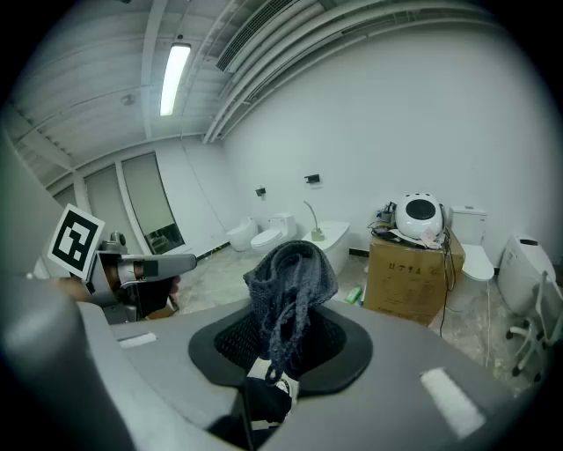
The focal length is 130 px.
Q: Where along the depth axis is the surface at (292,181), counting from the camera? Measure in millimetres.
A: 1957 millimetres
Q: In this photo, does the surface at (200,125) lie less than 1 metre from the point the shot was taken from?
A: no
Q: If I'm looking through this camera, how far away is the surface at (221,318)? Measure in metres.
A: 0.066 metres
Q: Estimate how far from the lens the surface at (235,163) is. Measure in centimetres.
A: 276.8 centimetres
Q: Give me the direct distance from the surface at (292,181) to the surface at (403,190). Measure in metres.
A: 1.450 metres
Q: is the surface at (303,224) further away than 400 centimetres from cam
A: no
